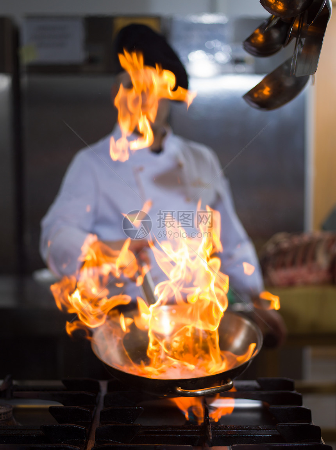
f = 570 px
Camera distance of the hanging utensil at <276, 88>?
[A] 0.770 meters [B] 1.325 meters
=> B
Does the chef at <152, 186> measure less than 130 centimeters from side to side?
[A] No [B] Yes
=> B
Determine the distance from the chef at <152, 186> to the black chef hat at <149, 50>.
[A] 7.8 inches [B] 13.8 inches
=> B
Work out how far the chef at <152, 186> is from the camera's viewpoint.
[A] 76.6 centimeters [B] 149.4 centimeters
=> B
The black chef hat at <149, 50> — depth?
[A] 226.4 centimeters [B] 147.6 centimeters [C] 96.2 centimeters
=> B
